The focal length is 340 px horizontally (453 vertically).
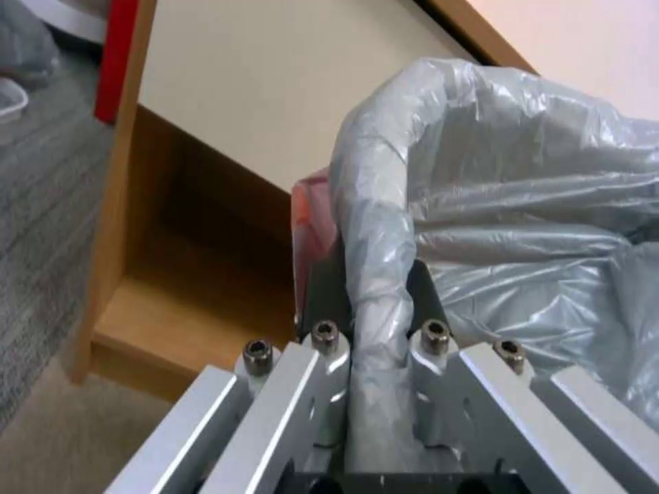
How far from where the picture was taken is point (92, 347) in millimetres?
370

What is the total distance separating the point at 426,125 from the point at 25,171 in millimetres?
658

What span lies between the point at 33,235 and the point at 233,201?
28.0 centimetres

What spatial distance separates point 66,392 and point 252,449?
42.4 centimetres

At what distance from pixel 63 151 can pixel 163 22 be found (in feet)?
1.67

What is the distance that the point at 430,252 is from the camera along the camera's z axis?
0.534 feet

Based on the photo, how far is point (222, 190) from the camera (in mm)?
581

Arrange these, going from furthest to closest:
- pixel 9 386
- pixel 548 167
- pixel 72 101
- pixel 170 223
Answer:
pixel 72 101 > pixel 170 223 > pixel 9 386 > pixel 548 167

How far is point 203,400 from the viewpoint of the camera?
0.07m

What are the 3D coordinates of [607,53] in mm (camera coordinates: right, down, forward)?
(226, -119, 275)

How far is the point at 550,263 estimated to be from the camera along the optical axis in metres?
0.17

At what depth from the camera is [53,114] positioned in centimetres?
63.9

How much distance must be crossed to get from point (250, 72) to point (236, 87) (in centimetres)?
1.4

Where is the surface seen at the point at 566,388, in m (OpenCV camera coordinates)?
(0.053, 0.024, 0.075)

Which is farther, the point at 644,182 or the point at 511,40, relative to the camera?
the point at 511,40

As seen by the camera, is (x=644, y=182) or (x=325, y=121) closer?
(x=644, y=182)

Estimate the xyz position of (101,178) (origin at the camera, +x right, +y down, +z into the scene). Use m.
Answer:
(-0.418, -0.094, 0.605)

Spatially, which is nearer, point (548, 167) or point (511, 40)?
point (548, 167)

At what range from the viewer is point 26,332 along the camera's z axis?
0.39m

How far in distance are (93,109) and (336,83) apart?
70.4cm

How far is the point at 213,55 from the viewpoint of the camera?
245 mm

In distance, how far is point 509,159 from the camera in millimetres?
142

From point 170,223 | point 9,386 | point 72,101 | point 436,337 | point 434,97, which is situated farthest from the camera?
point 72,101
